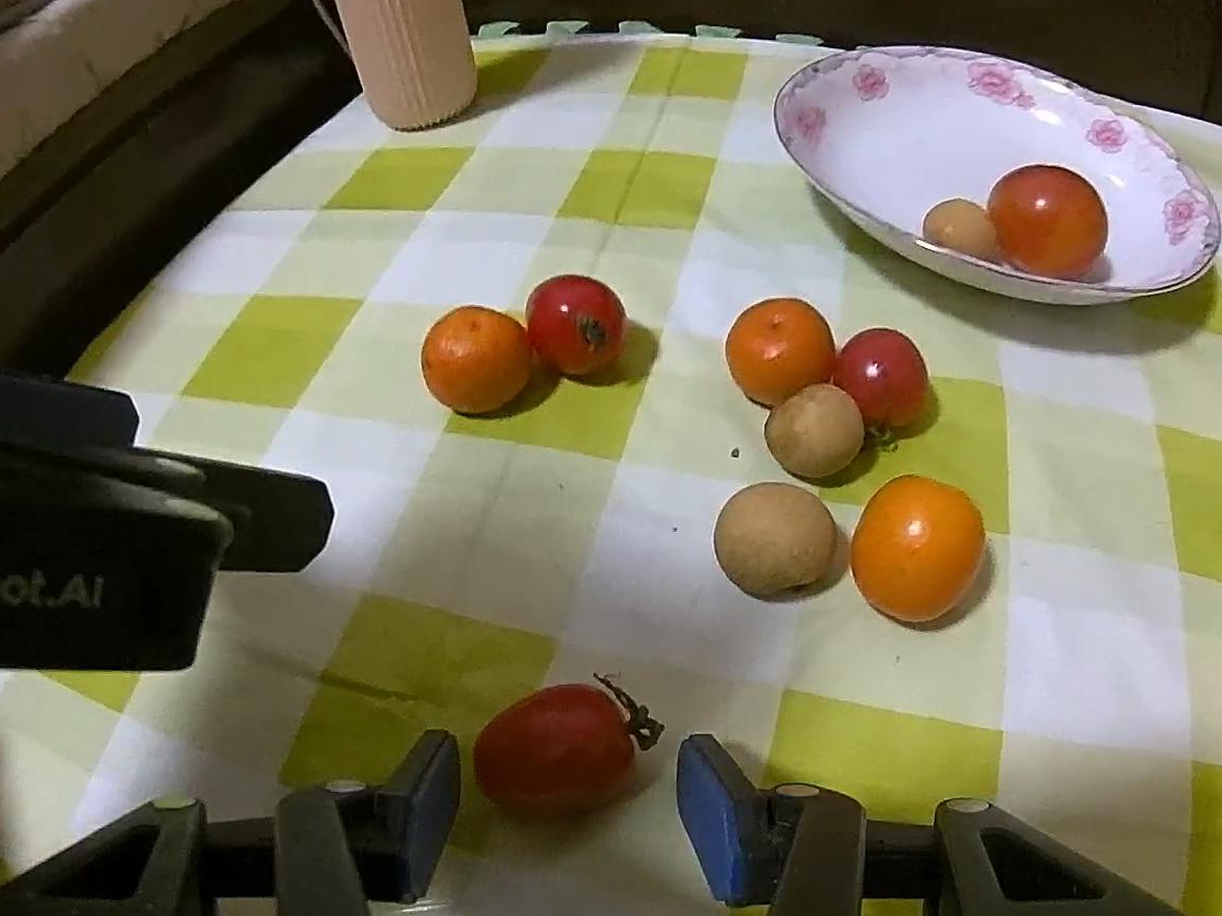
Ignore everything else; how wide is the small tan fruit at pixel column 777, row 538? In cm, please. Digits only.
2.9
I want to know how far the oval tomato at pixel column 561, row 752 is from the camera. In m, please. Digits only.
0.143
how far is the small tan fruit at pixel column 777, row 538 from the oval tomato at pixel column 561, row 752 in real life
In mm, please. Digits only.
72
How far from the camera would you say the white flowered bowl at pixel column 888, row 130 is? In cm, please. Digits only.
27.3
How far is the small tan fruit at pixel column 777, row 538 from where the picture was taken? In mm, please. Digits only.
175
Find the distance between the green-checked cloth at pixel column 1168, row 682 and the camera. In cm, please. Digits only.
15.6
